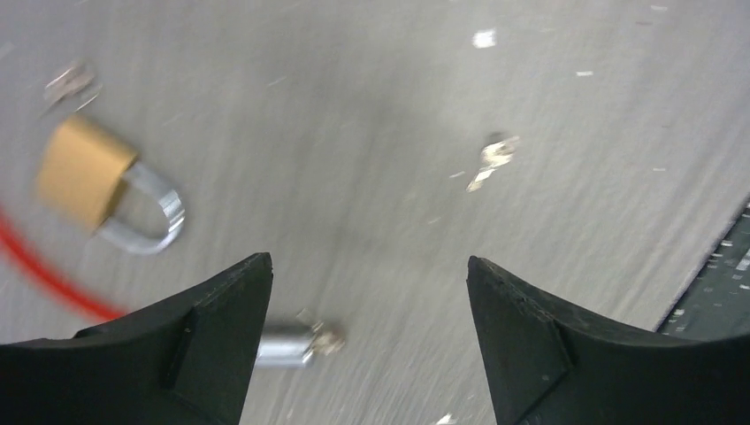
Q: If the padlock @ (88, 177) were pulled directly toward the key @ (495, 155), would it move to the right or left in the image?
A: right
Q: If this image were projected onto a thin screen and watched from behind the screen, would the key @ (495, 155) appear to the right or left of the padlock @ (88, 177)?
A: left
